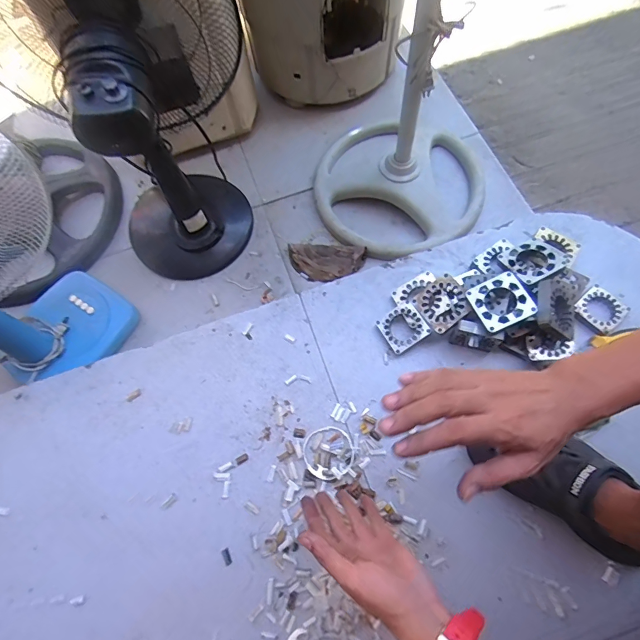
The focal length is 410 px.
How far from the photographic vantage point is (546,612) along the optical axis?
526 millimetres

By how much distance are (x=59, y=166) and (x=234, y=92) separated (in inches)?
20.30

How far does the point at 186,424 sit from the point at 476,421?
0.48 metres

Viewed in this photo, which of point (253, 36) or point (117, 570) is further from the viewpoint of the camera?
point (253, 36)

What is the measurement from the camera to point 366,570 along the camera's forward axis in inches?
15.40

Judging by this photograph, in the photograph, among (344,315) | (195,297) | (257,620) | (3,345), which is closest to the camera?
(257,620)

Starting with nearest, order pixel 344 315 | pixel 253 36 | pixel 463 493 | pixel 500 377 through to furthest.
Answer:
pixel 463 493 < pixel 500 377 < pixel 344 315 < pixel 253 36

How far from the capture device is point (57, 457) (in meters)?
0.64

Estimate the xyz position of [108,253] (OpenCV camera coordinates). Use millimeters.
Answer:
(-509, -159, 982)

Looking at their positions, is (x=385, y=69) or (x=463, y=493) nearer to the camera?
(x=463, y=493)

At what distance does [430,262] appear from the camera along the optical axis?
2.373 ft

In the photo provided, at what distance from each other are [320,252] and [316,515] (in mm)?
616

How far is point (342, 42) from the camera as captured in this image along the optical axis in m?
1.27

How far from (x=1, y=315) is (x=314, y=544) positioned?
2.352 feet

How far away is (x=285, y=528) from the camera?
1.903 ft

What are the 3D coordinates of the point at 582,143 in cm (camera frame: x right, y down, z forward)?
(77.1, -51.9, 120.1)

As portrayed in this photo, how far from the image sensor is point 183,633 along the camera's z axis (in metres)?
0.55

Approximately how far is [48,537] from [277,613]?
0.35 metres

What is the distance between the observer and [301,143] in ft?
3.65

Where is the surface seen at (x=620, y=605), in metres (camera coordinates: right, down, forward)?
(0.386, 0.367, 0.525)

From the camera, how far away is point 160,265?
967 mm

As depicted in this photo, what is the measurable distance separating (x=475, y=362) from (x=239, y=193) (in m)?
0.72
